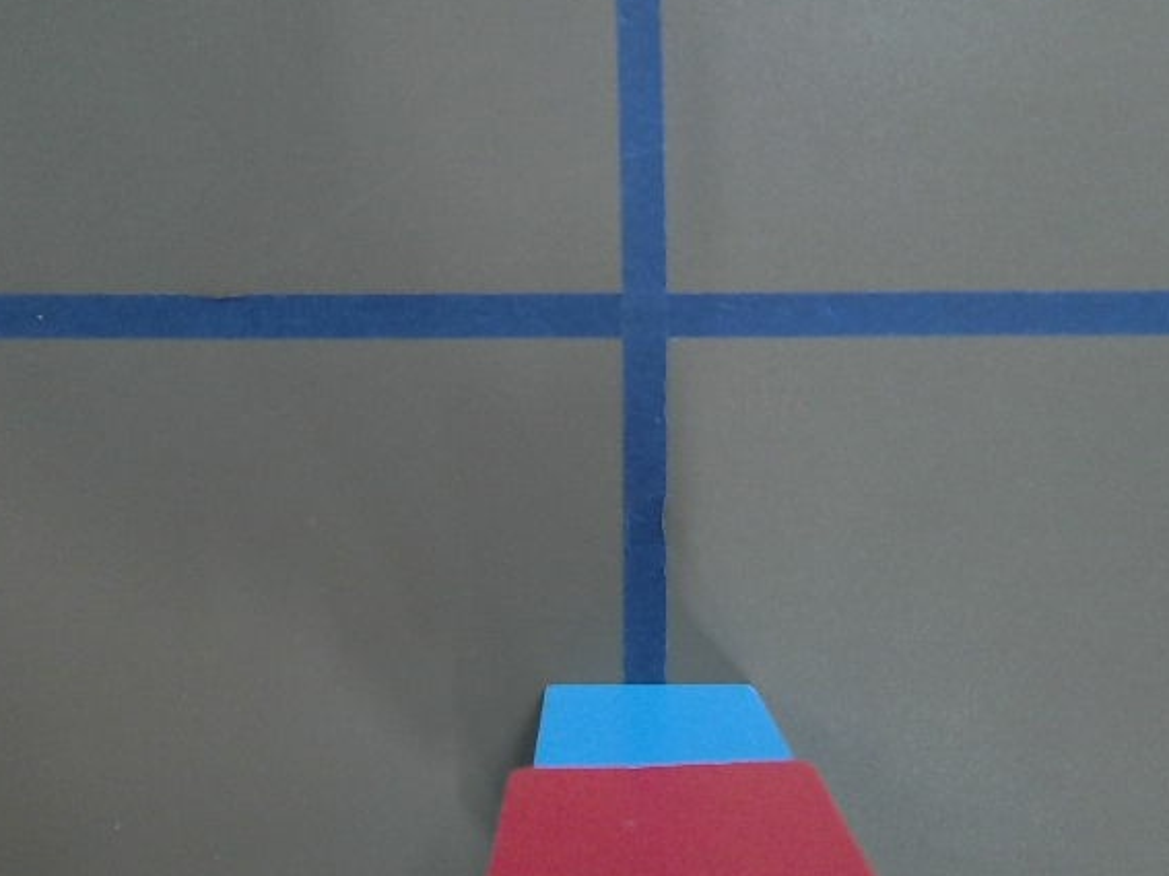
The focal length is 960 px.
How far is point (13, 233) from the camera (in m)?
0.22
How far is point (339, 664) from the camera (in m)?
0.22
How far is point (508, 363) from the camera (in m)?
0.22
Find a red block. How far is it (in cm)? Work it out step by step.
Location: (683, 844)
Endpoints: (495, 844), (856, 844)
Size in pixels = 856 - 495 = 361 px
True size ≈ 5.2 cm
Distance = focal length · true size / size in pixels = 960 · 5.2 / 361 = 13.8 cm
